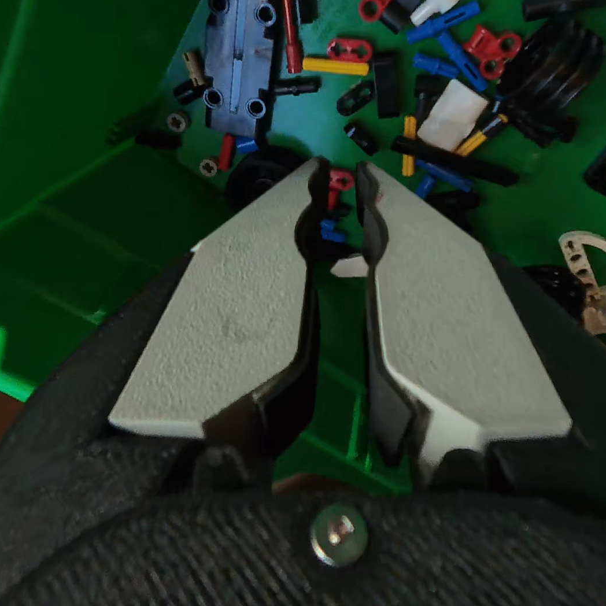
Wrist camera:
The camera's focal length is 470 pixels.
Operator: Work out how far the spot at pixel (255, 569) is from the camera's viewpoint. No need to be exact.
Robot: approximately 5 centimetres
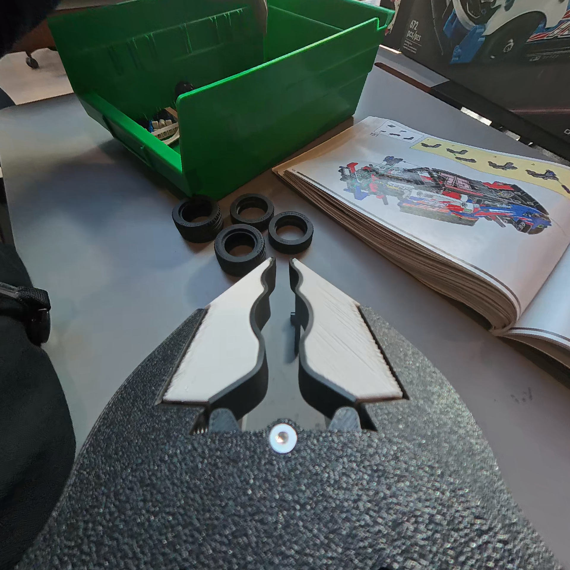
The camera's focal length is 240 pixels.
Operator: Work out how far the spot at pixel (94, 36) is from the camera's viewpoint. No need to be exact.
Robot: approximately 25 centimetres
